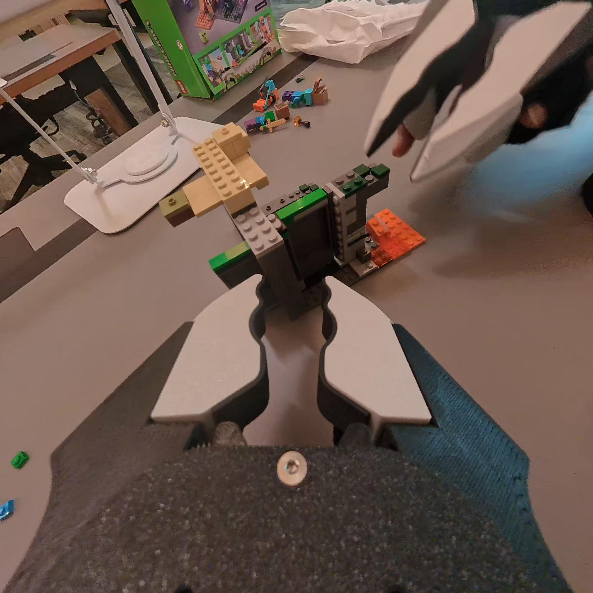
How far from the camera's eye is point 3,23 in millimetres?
203

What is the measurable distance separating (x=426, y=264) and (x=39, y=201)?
53.0cm

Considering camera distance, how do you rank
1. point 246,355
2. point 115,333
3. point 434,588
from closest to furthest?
point 434,588 < point 246,355 < point 115,333

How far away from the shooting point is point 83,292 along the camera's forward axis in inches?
10.12

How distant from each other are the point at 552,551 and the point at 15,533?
30.1 cm

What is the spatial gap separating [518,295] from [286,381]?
171 millimetres

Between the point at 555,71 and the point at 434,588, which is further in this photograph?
the point at 555,71

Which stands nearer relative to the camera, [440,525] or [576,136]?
[440,525]

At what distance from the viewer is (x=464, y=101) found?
13.5 centimetres

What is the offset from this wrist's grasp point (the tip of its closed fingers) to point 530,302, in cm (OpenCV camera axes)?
(15.9, 1.3, 2.4)

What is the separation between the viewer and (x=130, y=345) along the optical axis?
0.213 metres

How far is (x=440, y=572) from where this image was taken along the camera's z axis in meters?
0.038

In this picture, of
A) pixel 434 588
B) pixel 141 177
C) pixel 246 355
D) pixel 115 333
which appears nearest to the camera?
pixel 434 588

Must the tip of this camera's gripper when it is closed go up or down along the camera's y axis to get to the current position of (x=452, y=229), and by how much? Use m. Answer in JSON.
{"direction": "up", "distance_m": 0.047}

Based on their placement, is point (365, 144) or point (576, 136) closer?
point (365, 144)

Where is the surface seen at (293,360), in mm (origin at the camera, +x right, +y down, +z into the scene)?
(-2, 46, 180)

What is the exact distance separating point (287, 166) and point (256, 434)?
27.9 centimetres

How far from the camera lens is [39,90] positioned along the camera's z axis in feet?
3.837

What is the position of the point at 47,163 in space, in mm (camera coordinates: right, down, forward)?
(-1672, -895, 1670)

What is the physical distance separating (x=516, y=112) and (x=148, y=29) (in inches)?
21.21

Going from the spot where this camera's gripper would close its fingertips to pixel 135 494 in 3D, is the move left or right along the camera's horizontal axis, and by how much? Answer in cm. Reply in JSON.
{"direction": "left", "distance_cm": 2.8}

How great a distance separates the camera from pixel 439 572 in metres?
0.038

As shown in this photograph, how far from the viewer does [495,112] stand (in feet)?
0.419

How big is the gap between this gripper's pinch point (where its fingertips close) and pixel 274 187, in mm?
182

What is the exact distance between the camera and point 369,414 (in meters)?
0.063

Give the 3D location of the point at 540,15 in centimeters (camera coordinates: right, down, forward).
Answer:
(11.9, -13.7, 12.2)

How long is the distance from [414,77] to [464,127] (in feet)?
0.165
